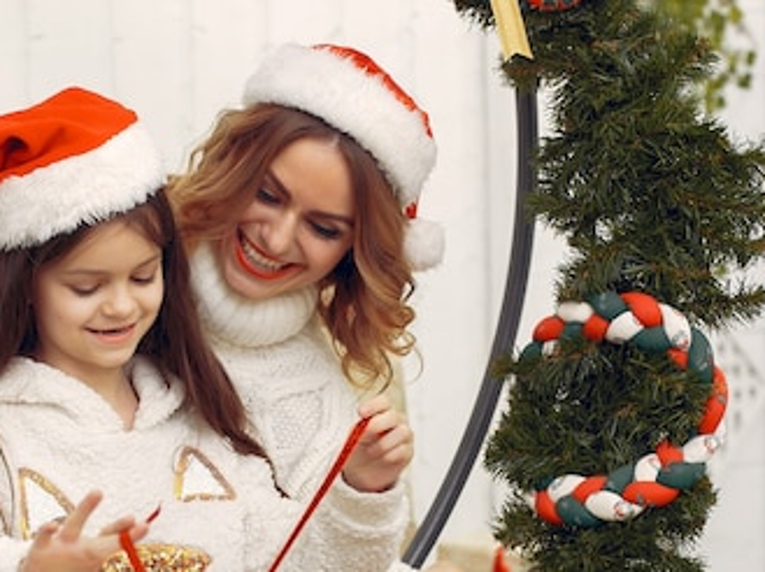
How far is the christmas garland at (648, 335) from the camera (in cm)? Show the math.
Edges: (625, 291), (624, 521)
Real span ≈ 20.2 cm
Apparent span = sqrt((625 - 624)^2 + (521 - 291)^2) = 230 px
Focal length ≈ 1670 px
Distance from the camera = focal length * real span / apparent span = 1670 * 20.2 / 230 = 146.7 cm
